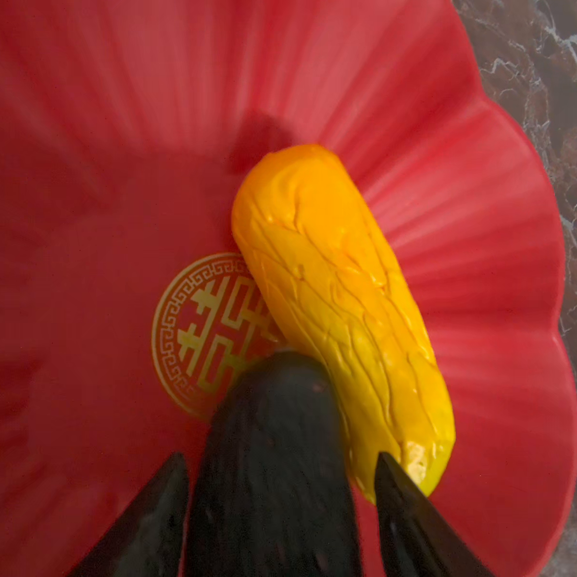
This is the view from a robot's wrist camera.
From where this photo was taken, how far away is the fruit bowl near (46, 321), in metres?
Maybe 0.100m.
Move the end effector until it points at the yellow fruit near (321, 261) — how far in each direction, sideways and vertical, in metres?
The offset is 0.013m to the right and 0.051m up.
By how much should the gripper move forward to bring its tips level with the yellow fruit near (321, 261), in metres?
About 0.027m, forward only.
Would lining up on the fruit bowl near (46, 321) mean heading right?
no
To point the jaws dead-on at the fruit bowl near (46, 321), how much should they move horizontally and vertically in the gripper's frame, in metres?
To center the fruit bowl near (46, 321) on the tool axis, the gripper moves 0.071m to the left and 0.034m up.
